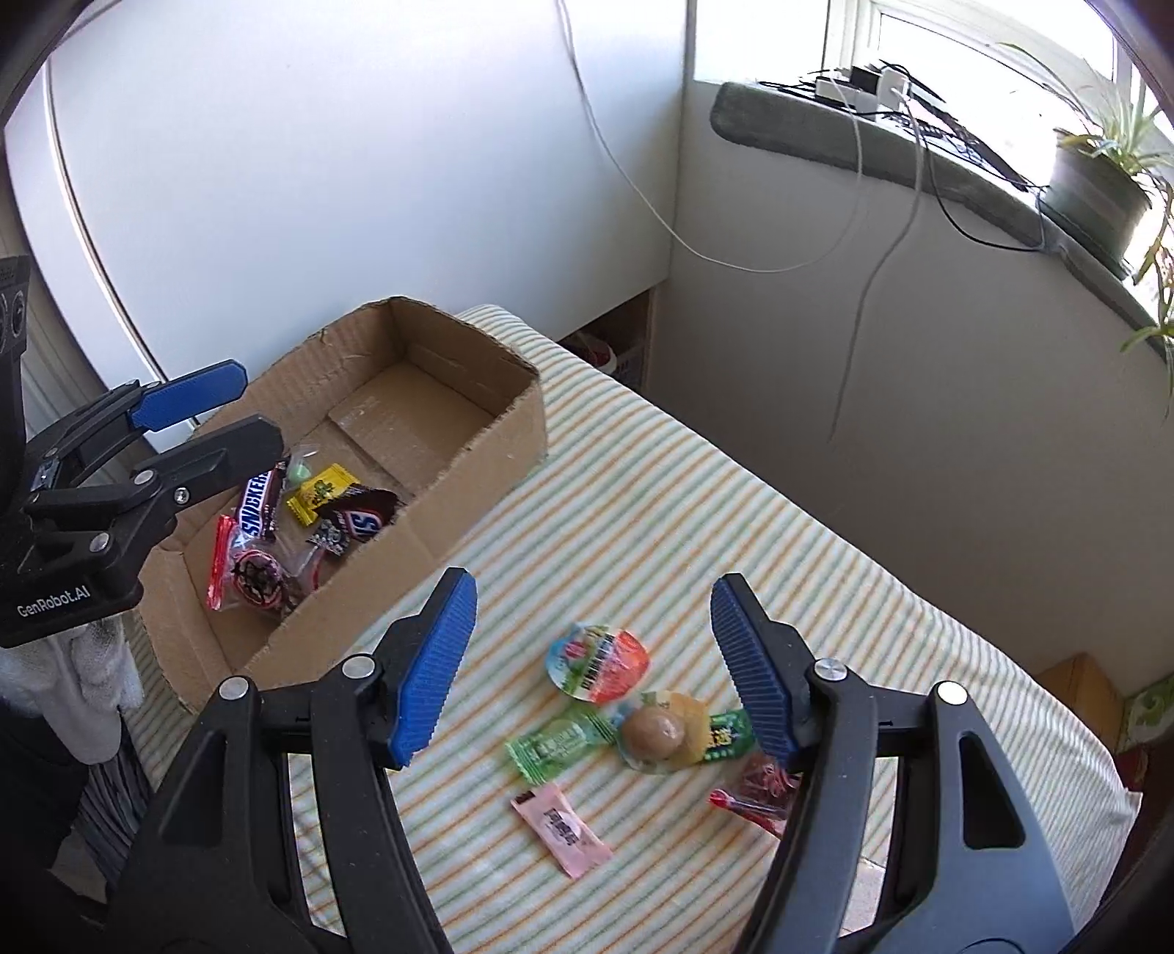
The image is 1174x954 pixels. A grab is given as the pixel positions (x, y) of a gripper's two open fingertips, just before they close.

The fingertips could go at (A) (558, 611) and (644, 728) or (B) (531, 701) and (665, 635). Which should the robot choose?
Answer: B

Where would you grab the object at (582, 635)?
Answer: [[525, 666], [670, 660]]

